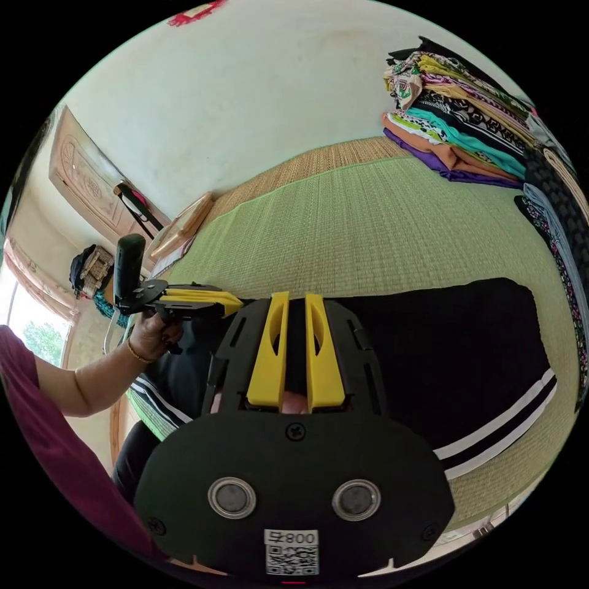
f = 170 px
The estimated depth of point (184,405) from the camera is 27.8 centimeters.
The estimated depth of point (264,221) from the camera is 49.8 centimeters.
The estimated depth of point (436,193) from the camera is 28.1 centimeters.
The estimated depth of point (351,283) from the camera is 27.7 centimeters.
The estimated depth of point (400,269) from the camera is 25.1 centimeters.
The estimated depth of point (367,256) from the camera is 29.0 centimeters.
In this image, the depth of point (307,259) is roughly 34.7 centimeters.
